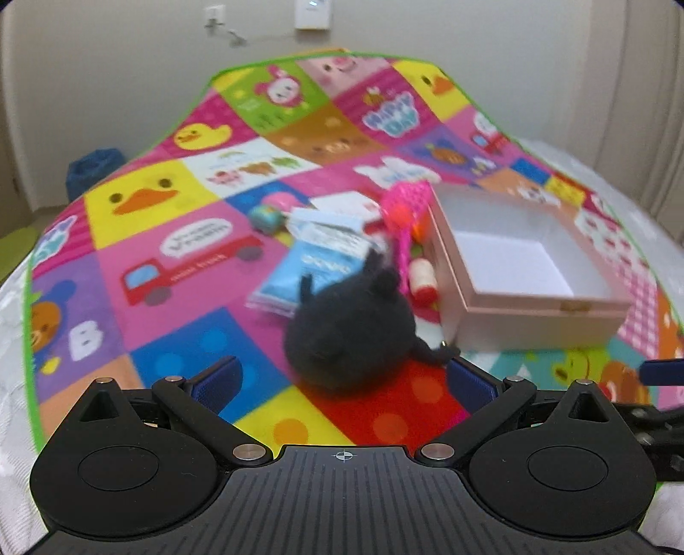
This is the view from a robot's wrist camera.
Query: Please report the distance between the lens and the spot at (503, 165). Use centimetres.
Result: 65.1 centimetres.
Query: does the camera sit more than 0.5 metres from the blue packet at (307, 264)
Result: No.
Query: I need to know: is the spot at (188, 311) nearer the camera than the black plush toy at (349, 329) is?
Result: No.
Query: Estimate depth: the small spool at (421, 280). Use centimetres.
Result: 29.0 centimetres.
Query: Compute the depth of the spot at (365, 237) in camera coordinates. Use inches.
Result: 12.2 inches.
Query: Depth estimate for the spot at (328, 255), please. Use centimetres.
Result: 27.0 centimetres.
